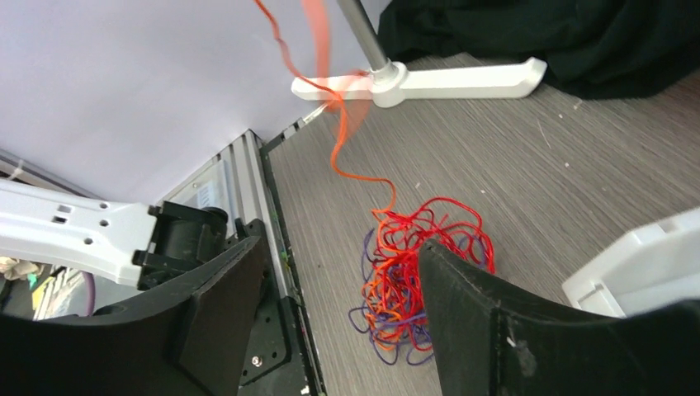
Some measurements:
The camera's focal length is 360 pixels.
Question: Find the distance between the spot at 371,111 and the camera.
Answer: approximately 48.6 centimeters

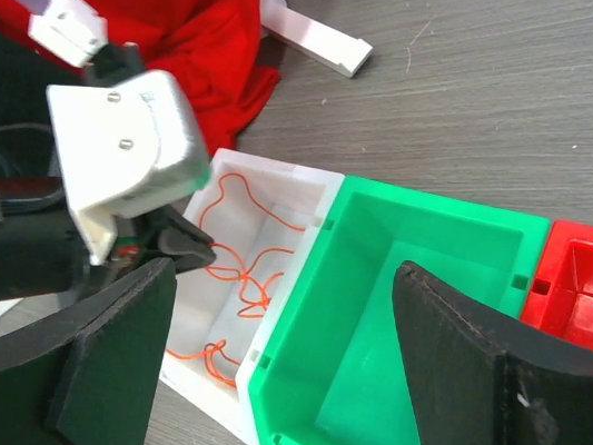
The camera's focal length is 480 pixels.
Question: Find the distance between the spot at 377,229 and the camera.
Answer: approximately 32.8 centimeters

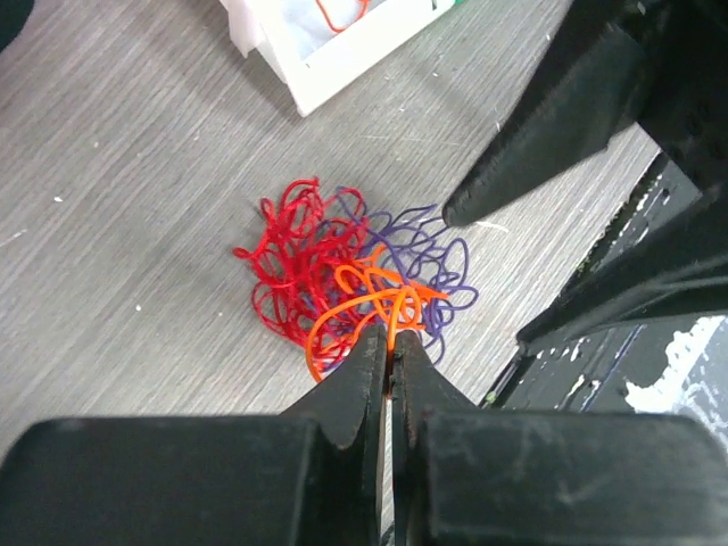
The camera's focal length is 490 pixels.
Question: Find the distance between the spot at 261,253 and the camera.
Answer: approximately 30.6 centimeters

